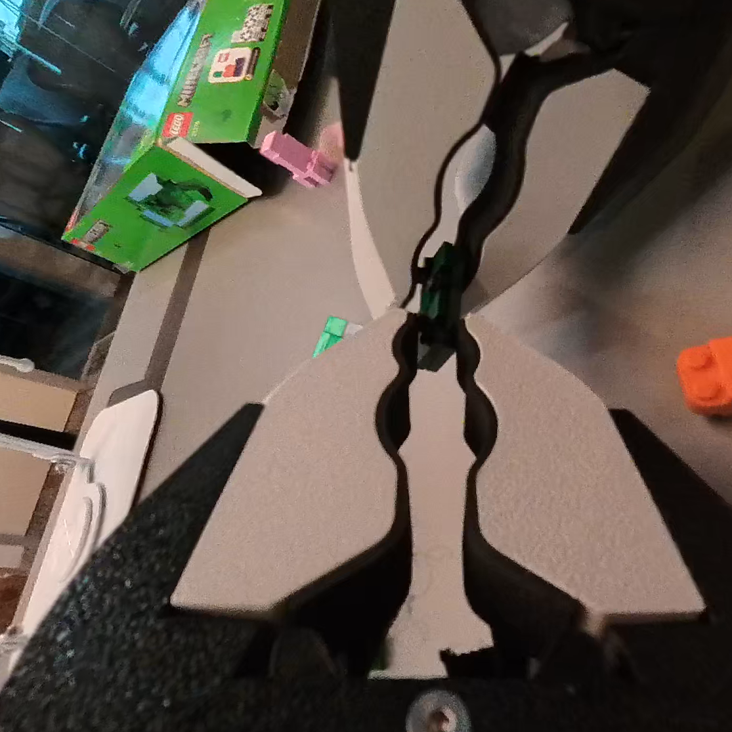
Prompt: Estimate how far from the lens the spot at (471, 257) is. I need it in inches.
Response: 5.8 inches

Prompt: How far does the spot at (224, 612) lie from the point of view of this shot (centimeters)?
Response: 6.6 centimeters

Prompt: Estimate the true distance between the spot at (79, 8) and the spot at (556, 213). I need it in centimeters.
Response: 401.9 centimeters

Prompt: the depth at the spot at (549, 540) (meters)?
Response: 0.069 meters

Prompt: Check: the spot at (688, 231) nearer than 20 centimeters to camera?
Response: yes

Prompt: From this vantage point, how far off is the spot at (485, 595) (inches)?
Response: 2.8 inches

